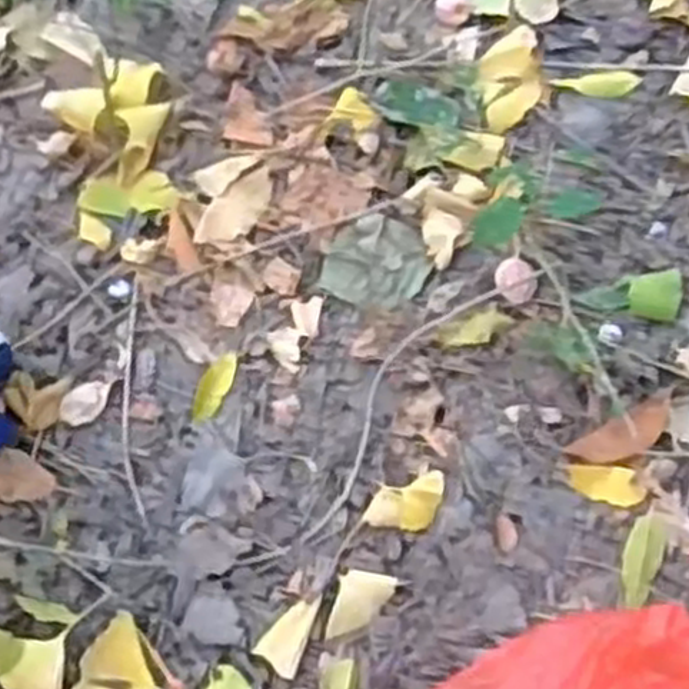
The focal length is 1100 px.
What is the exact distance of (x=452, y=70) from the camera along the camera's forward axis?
2.159 feet

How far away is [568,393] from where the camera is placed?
0.580 meters

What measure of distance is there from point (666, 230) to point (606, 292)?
0.057m

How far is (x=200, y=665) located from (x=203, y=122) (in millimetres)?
304

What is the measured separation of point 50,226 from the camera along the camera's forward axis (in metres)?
0.621

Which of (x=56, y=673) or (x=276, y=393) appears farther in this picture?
(x=276, y=393)

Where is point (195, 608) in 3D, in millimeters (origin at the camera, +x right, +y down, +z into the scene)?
(-73, 128, 536)

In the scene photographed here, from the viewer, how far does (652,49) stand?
2.174ft

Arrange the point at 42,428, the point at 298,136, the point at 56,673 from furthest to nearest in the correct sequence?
the point at 298,136 > the point at 42,428 > the point at 56,673

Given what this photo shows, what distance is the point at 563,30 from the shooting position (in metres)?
0.668

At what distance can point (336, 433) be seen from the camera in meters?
0.580

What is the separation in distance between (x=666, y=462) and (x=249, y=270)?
244 millimetres

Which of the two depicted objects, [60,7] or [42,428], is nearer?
[42,428]

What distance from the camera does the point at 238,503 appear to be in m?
0.561

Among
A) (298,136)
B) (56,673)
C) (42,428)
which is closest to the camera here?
(56,673)

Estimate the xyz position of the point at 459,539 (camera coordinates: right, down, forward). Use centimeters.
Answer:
(5.8, 9.8, 55.0)

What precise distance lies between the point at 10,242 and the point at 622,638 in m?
0.385

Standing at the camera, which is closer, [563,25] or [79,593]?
[79,593]

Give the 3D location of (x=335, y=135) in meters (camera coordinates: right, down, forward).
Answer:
(-0.005, -0.122, 0.643)

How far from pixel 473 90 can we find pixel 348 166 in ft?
0.293

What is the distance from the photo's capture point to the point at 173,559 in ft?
1.779

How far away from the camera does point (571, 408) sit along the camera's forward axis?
57.7 centimetres

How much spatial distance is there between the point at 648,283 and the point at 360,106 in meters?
0.198
